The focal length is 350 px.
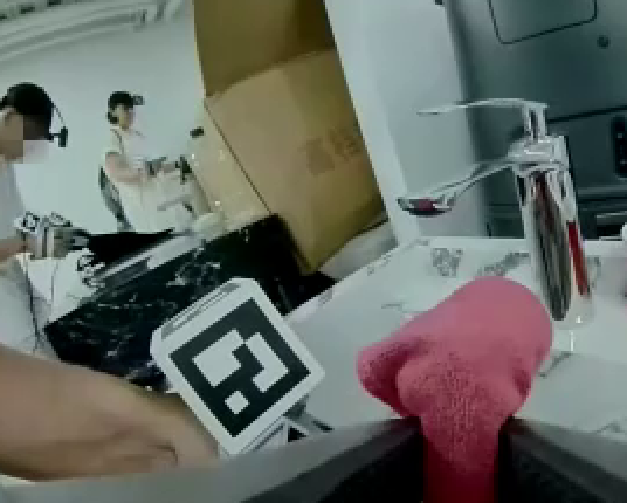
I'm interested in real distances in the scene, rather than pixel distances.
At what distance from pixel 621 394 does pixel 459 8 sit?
1.987ft

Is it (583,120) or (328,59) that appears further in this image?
(328,59)

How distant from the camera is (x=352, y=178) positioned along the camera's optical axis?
911 mm

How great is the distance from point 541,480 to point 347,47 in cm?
81.1

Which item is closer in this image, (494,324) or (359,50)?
(494,324)

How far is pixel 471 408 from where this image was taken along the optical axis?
0.086m

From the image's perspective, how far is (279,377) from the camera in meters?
0.188

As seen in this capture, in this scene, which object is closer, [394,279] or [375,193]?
[394,279]

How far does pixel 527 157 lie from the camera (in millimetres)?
193

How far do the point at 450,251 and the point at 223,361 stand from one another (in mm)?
271

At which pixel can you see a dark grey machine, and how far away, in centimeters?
(609, 1), 29.0 centimeters

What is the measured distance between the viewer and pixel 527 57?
1.347ft

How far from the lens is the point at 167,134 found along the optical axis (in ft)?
10.237

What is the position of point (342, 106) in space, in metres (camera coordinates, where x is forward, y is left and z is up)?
(0.893, -0.059, 0.373)

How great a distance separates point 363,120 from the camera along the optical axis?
754 mm

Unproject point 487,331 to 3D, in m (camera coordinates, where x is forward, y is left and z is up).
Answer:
(0.098, -0.052, -0.026)

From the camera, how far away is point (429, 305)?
0.349m

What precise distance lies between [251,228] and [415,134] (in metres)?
0.405
